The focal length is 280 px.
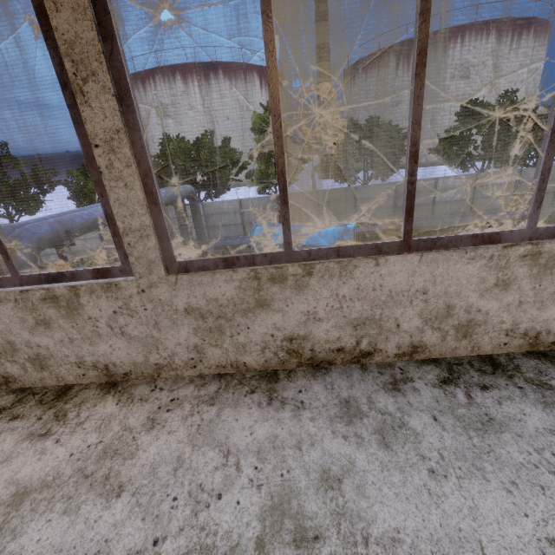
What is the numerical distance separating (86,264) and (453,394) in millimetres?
25724

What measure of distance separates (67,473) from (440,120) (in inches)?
3719

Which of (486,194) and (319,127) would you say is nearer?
(486,194)

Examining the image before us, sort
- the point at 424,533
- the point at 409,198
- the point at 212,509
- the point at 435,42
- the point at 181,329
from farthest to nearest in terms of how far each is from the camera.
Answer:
the point at 435,42
the point at 181,329
the point at 409,198
the point at 212,509
the point at 424,533

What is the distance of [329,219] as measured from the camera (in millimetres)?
21531

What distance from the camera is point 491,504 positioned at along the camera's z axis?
45.3 inches

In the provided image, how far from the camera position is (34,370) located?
2.07 metres

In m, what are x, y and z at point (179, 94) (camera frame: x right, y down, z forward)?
(-25.22, -47.20, 71.75)

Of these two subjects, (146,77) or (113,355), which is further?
(146,77)

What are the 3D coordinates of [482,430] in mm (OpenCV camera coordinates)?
(1067, 797, 1444)

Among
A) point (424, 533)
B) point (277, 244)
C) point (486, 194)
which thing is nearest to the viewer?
point (424, 533)

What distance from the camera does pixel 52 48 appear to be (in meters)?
1.33

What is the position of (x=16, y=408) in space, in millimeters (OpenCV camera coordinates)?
(-1827, 918, 1939)

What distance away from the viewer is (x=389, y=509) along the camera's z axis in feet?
3.84

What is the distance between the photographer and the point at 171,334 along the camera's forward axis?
75.8 inches

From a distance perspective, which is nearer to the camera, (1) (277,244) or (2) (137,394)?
(2) (137,394)

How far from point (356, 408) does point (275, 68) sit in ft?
6.16

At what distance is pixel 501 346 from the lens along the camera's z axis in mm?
1919

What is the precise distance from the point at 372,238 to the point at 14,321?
797 inches

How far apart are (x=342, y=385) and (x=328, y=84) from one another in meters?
82.5

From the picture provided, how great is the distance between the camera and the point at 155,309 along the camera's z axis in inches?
72.8

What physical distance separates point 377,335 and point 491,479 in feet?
2.88

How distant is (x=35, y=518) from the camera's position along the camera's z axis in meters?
1.28
